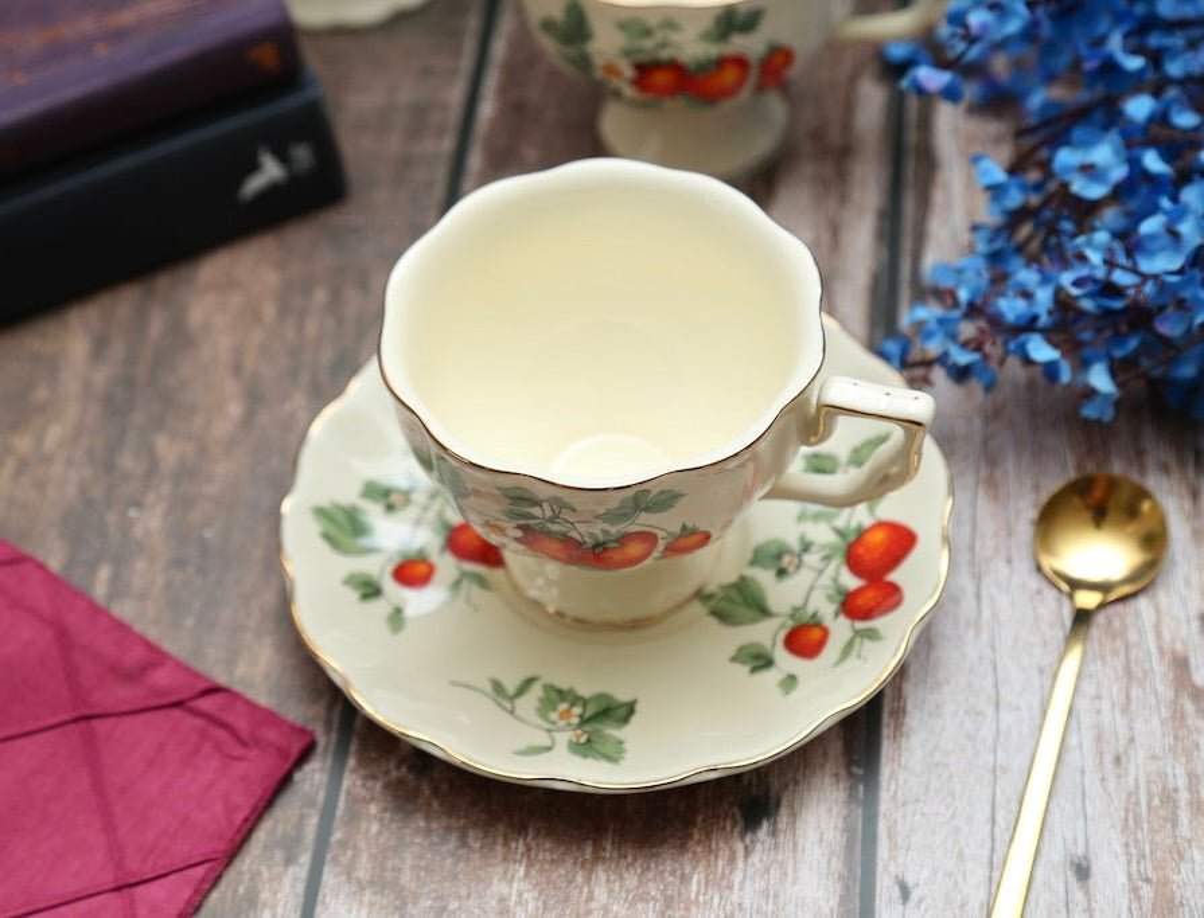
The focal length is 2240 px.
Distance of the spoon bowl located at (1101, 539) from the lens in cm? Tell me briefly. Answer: Looks like 49.0cm.
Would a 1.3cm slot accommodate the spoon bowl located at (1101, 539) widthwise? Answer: No.
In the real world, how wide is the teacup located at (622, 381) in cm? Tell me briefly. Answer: I'd say 9.6cm.
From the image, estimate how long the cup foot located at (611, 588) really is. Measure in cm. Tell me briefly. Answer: Roughly 4.0cm at its longest.
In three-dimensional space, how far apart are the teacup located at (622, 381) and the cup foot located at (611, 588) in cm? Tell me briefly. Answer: My estimate is 5.8cm.
